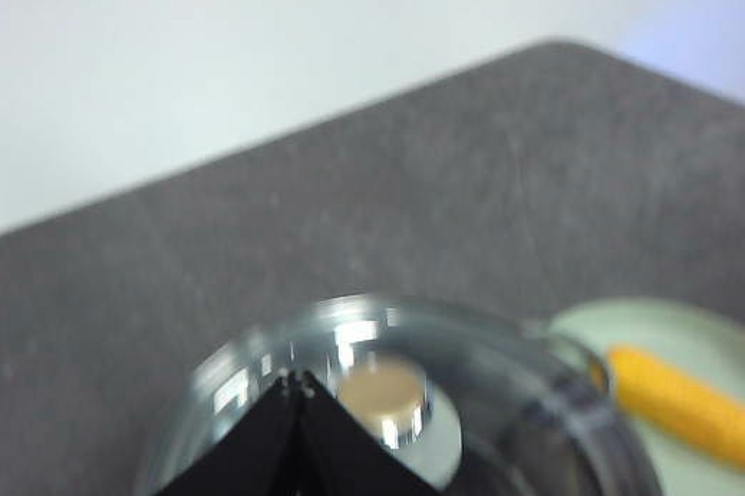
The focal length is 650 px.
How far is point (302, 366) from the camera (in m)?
0.40
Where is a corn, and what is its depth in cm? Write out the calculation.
Pixel: (681, 406)
Edge pixels: (664, 432), (694, 378)
Apparent size = sqrt((694 - 664)^2 + (432 - 378)^2) = 62 px
Actual size ≈ 4.5 cm
Depth = focal length * actual size / apparent size = 650 * 4.5 / 62 = 47.2 cm
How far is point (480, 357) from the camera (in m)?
0.39
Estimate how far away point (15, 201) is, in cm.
73.4
